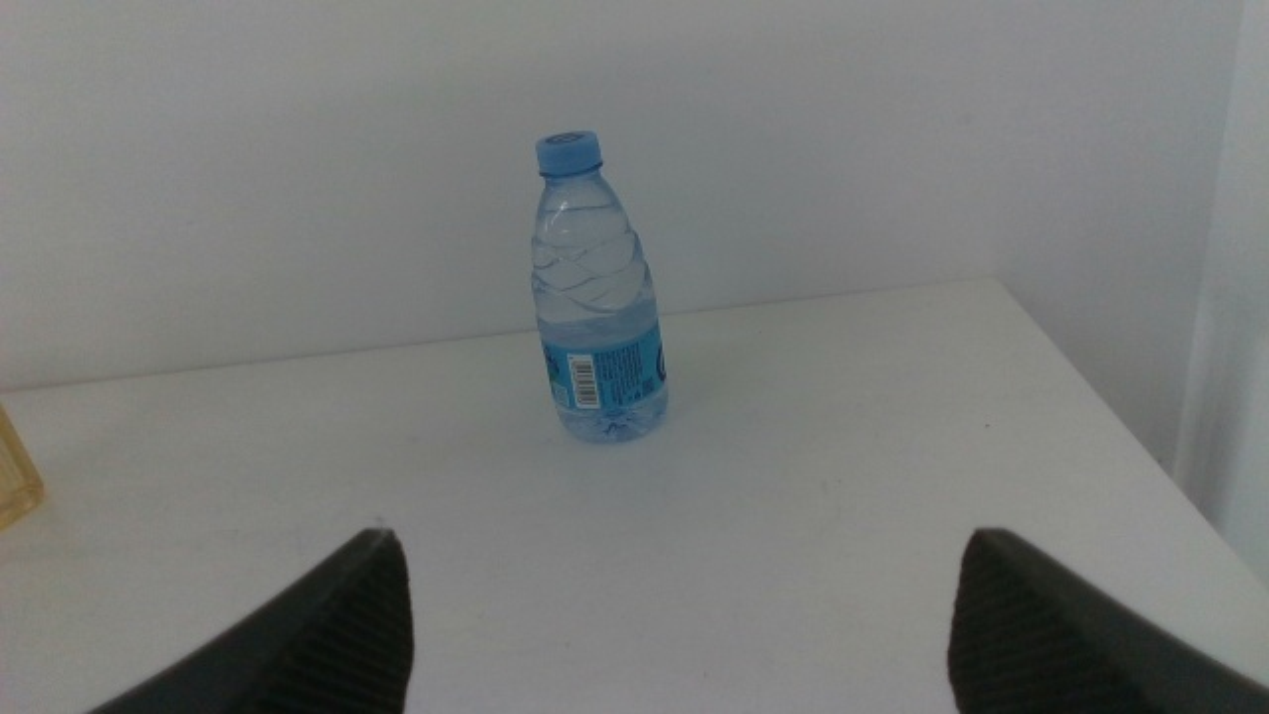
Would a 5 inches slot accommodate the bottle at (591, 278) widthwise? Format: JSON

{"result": true}

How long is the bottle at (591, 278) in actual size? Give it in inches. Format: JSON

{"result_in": 6}

